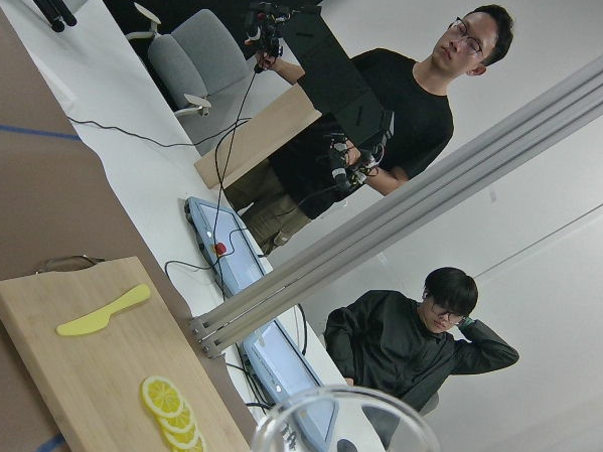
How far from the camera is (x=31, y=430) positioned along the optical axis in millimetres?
436

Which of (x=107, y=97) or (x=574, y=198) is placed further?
(x=574, y=198)

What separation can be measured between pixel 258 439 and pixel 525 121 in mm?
524

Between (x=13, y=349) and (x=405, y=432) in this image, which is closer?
(x=405, y=432)

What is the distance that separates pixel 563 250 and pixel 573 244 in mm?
55

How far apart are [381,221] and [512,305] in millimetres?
2115

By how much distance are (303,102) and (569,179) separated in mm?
1680

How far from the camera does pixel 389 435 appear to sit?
0.256 meters

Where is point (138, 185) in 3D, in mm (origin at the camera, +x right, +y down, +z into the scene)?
(-375, -93, 1069)

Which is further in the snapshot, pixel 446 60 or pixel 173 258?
pixel 446 60

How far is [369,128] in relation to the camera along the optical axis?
124.9 cm

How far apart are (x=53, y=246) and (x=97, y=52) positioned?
893 millimetres

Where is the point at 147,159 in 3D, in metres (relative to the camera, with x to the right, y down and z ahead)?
(-0.388, -0.167, 1.171)

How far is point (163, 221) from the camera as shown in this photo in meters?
1.064

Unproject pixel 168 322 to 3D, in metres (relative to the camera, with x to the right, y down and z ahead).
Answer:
(-0.192, 0.140, 0.670)

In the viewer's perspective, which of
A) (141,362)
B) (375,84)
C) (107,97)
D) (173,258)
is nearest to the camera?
(141,362)

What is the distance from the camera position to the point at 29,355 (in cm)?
46.4

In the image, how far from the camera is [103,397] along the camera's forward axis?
50.5 cm

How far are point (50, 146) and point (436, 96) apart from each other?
131.1 cm

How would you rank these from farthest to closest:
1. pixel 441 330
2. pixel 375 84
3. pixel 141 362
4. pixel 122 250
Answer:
pixel 441 330
pixel 375 84
pixel 122 250
pixel 141 362

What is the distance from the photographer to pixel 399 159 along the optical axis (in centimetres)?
168.9

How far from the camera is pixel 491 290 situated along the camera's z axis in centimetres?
247.2

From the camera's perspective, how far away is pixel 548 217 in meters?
2.366
